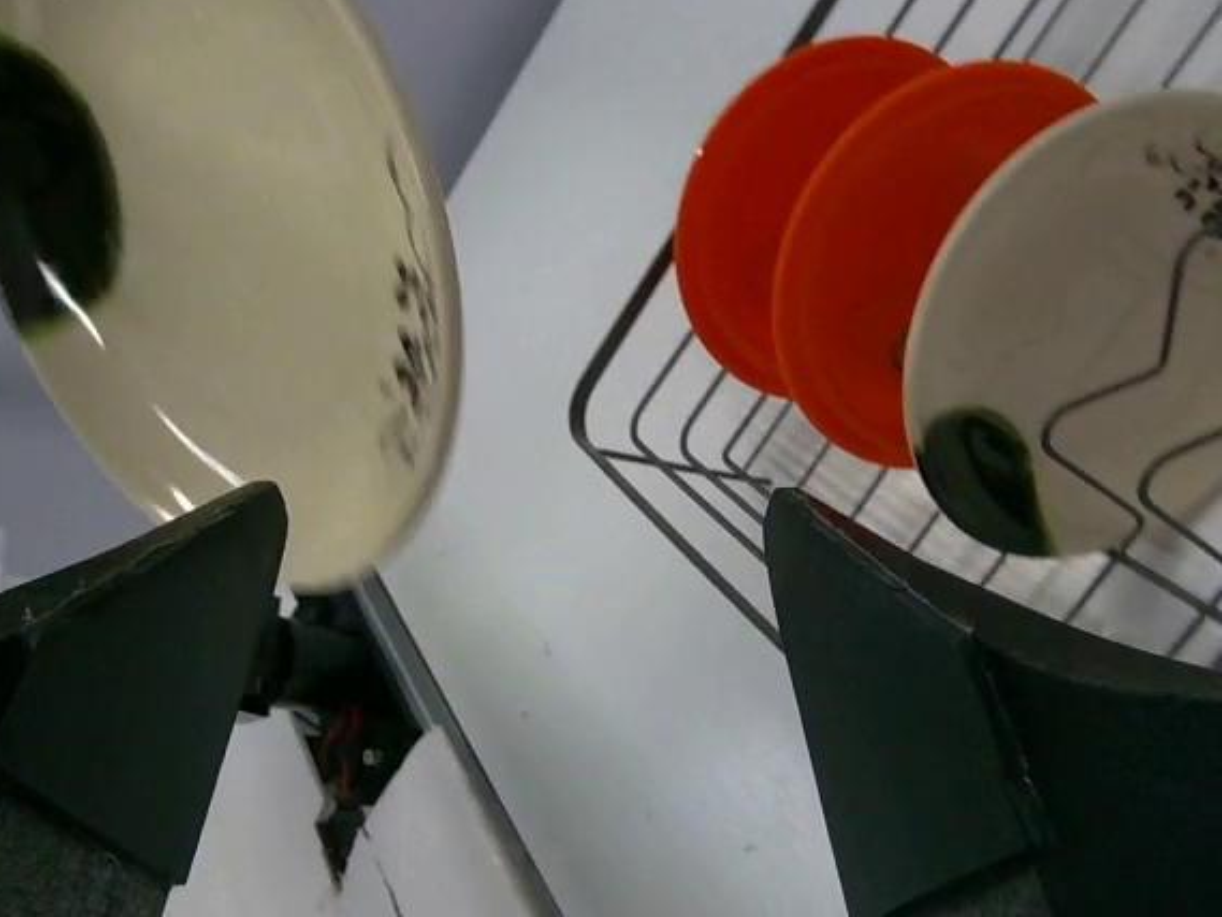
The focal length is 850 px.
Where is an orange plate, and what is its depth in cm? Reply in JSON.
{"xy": [875, 209], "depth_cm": 28.9}
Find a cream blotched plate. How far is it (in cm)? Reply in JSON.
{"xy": [1062, 370], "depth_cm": 25.6}
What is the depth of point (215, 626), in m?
0.12
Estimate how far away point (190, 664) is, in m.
0.11
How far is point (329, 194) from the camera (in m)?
0.17
